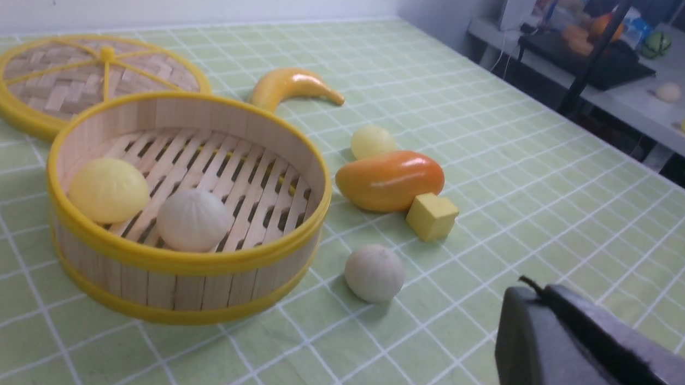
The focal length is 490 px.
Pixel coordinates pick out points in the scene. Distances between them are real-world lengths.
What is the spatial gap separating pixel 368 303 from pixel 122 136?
275 millimetres

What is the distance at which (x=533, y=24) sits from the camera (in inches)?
53.16

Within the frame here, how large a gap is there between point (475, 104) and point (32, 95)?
619mm

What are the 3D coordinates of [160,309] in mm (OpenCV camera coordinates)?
(-128, 83, 349)

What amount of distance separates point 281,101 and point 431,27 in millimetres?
675

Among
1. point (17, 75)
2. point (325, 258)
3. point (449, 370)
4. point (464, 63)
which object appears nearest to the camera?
point (449, 370)

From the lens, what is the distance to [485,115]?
0.79 metres

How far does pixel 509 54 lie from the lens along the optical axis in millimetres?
1281

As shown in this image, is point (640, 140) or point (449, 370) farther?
point (640, 140)

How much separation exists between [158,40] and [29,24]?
6.06 inches

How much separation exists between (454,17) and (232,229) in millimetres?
1012

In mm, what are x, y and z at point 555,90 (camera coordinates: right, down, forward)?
(521, -249, 1215)

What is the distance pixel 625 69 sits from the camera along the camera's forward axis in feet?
4.12

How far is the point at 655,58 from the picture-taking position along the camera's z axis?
1.47 m

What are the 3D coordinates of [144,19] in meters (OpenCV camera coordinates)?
(-0.285, -0.249, 0.719)

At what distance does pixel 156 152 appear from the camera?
464mm

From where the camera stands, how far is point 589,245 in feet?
1.89

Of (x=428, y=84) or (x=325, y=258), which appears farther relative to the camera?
(x=428, y=84)

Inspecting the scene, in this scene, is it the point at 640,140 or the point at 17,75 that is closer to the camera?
the point at 17,75

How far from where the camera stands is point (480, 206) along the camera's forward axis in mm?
581

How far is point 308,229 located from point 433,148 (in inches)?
13.09

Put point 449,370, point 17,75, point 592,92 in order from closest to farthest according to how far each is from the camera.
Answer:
1. point 449,370
2. point 17,75
3. point 592,92

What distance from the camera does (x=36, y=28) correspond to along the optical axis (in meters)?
0.63
